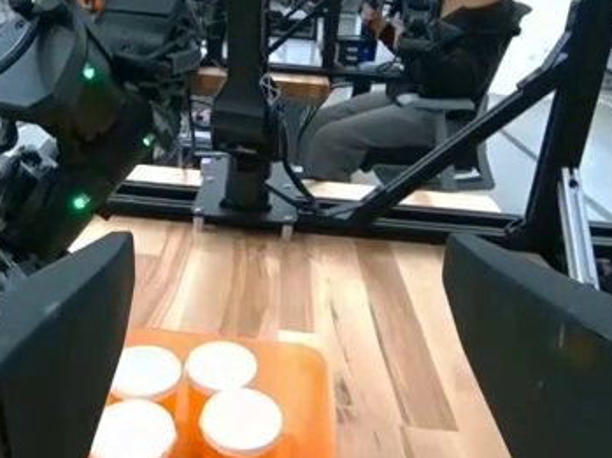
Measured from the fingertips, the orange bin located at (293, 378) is 29 cm away.
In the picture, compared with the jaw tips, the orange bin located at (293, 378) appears lower.
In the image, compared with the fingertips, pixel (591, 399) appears lower.
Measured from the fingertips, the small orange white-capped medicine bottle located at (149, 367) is 28 cm away.
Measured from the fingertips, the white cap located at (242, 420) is 24 cm away.
